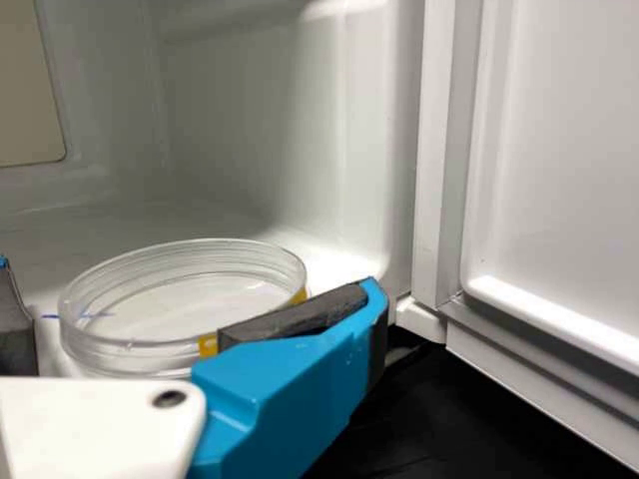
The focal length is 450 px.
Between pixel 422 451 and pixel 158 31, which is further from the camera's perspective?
pixel 158 31

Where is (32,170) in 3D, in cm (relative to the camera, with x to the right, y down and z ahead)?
(-21.4, -5.0, 34.1)

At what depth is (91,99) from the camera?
0.352 meters

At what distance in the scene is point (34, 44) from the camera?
12.61 inches

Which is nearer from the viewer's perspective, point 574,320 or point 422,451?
point 574,320

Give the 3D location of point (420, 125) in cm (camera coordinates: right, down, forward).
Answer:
(4.6, -4.9, 19.8)

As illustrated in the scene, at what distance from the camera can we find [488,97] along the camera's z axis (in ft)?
0.540

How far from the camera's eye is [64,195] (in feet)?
1.176

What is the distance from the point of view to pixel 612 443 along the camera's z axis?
0.497 feet

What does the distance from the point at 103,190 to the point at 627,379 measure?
1.210ft

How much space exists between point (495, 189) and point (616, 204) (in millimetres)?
43

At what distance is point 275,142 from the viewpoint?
0.892 feet

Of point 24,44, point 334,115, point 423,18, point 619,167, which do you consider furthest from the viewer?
point 24,44

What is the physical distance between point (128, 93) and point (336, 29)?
22.6cm

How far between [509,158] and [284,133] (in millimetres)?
135

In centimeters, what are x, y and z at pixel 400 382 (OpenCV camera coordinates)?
(4.4, 7.6, 23.5)

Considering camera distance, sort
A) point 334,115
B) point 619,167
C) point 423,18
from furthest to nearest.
point 334,115 → point 423,18 → point 619,167

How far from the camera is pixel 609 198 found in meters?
0.139

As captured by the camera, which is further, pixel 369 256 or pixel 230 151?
pixel 230 151

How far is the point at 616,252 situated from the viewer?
0.141 metres

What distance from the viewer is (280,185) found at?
0.280 m

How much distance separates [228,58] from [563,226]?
22.7 cm

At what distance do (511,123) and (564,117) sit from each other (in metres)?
0.020
